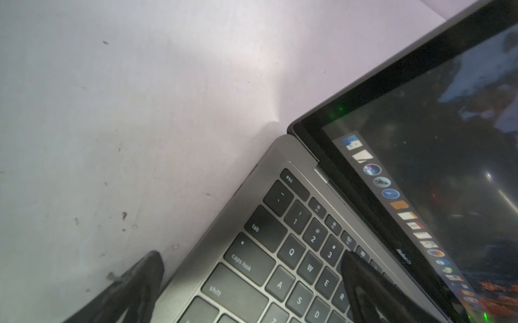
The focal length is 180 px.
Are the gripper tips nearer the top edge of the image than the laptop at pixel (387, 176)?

no

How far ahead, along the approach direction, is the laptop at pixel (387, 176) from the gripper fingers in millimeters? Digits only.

31

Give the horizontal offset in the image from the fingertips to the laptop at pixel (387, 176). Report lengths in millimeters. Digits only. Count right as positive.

80

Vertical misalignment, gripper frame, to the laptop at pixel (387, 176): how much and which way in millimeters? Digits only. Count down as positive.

-30

